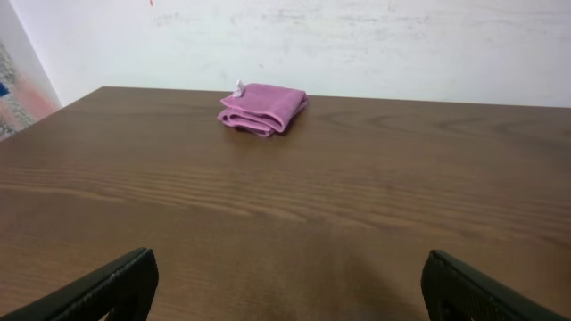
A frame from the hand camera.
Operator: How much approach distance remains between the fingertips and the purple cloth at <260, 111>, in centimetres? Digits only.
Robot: 36.9
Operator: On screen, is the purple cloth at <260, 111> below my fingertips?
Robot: no
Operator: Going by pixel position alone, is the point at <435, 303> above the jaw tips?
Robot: no
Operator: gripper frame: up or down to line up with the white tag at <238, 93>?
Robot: down
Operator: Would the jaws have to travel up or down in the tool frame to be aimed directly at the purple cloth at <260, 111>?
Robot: down
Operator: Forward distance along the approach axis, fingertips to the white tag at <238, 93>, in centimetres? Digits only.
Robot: 43.1
